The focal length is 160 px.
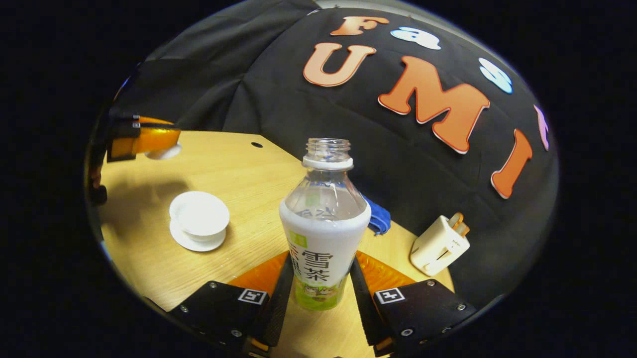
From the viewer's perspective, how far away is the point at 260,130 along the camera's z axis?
0.761m

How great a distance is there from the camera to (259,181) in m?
0.423

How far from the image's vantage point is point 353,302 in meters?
0.182

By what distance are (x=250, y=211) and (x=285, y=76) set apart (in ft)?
2.356

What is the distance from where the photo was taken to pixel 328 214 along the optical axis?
3.02 inches

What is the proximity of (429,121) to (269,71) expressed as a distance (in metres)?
0.807

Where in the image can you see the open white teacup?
(199, 217)

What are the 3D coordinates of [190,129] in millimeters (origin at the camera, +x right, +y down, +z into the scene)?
(-708, -339, 616)

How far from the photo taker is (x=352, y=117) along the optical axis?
1.757 feet

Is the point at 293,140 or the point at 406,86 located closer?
the point at 406,86

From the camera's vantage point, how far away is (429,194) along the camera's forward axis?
468mm

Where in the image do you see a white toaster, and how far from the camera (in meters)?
(440, 244), 0.303 meters

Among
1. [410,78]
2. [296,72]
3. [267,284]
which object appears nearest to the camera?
[267,284]

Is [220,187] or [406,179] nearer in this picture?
[220,187]

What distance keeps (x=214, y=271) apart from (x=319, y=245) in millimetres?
191

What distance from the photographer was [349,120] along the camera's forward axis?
1.781 feet

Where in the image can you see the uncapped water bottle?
(324, 234)

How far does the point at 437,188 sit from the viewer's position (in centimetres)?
44.7

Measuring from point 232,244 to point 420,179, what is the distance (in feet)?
1.863

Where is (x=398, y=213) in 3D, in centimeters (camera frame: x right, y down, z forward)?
(29.8, 13.0, 54.5)
